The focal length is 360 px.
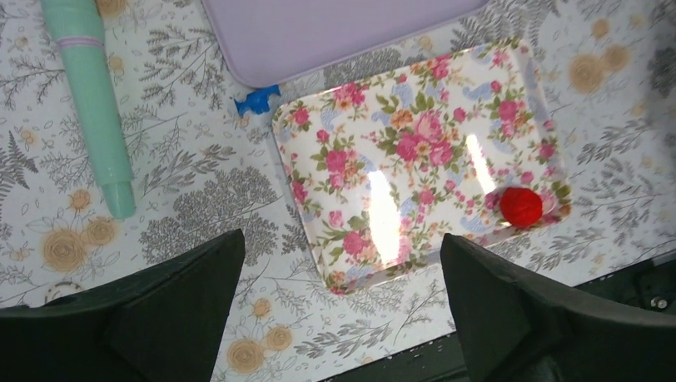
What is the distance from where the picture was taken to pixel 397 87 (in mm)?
394

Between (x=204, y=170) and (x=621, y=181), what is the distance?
482mm

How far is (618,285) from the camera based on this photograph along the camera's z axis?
1.363ft

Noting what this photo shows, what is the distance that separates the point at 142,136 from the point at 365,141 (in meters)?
0.236

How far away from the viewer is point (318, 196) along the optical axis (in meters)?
0.391

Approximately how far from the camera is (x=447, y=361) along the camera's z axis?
0.403m

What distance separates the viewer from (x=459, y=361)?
1.326 feet

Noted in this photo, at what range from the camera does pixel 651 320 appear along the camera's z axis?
6.0 cm

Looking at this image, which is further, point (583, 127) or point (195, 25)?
point (583, 127)

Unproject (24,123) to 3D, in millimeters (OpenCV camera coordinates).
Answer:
(-323, -69, 373)

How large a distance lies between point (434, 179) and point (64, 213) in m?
0.395

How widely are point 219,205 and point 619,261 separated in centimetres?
47.2

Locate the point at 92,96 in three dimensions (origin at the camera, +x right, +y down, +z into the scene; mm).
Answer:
(-237, -92, 349)

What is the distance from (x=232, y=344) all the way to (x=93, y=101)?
28.5 cm

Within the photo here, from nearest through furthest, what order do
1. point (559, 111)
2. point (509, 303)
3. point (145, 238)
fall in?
point (509, 303)
point (145, 238)
point (559, 111)

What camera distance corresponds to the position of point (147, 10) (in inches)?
14.93

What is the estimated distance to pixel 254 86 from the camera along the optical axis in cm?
37.7

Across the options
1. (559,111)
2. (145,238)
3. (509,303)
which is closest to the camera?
(509,303)

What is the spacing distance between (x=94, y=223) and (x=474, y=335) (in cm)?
40.2

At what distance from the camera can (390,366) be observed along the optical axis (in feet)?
1.309

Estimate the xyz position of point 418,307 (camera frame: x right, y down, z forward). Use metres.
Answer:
(0.091, 0.132, 0.401)

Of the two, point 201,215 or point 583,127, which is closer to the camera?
point 201,215

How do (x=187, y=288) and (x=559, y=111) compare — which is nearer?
(x=187, y=288)
